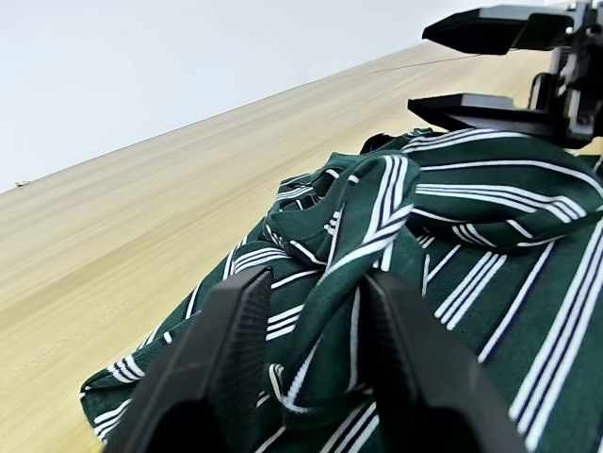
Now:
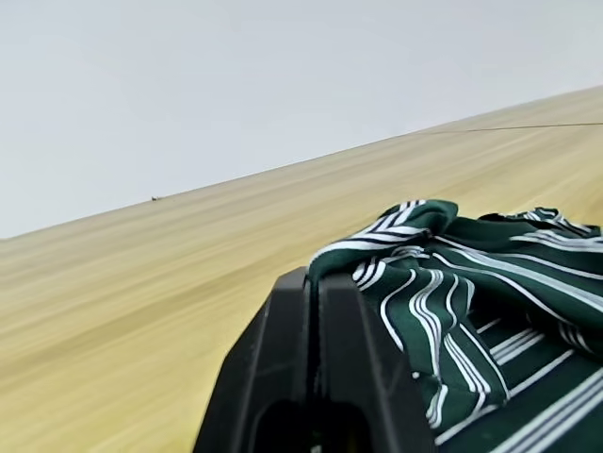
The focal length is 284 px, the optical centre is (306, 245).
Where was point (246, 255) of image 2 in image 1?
[126, 231]
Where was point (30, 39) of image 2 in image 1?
out of view
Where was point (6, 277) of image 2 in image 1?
out of view
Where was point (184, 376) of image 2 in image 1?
[29, 392]
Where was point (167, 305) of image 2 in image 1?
[18, 309]
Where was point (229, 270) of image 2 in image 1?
[103, 253]
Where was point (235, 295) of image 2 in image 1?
[106, 281]
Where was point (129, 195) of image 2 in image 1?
out of view
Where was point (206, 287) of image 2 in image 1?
[71, 278]
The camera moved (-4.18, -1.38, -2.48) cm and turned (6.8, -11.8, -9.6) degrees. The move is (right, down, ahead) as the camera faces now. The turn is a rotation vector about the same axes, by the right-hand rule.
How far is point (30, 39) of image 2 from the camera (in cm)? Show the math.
Match in image 1: out of view, so can't triangulate
Estimated depth ~ 48.2 cm
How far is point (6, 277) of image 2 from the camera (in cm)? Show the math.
Match in image 1: out of view, so can't triangulate
Estimated depth ~ 38.4 cm
